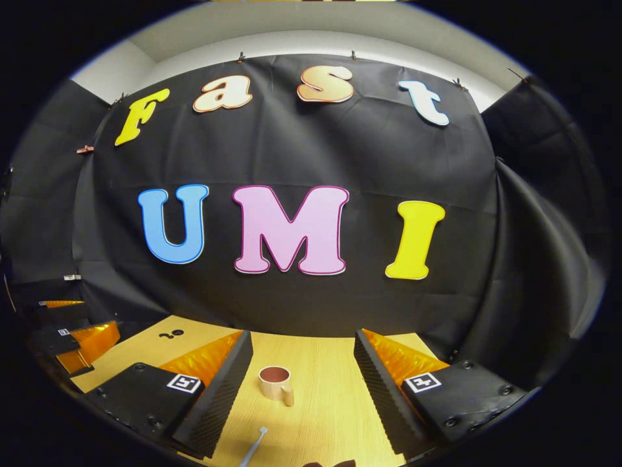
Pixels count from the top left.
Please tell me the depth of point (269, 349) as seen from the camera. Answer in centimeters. 60.9
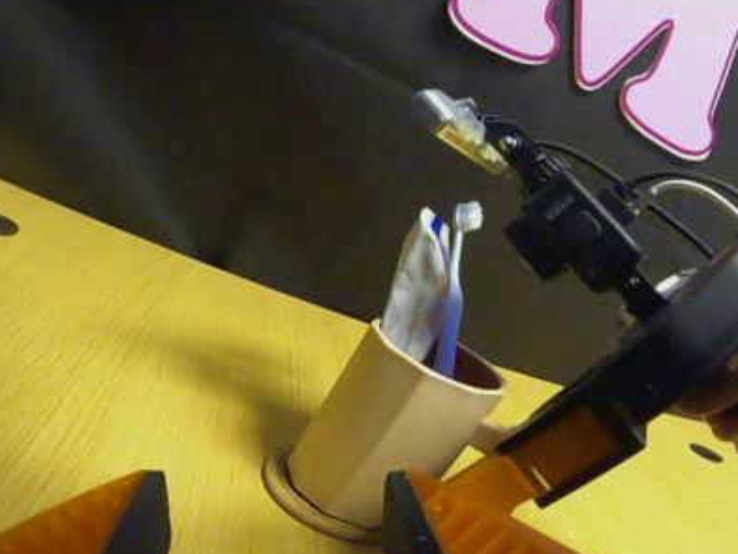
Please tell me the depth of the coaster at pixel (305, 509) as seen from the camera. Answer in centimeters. 26.5
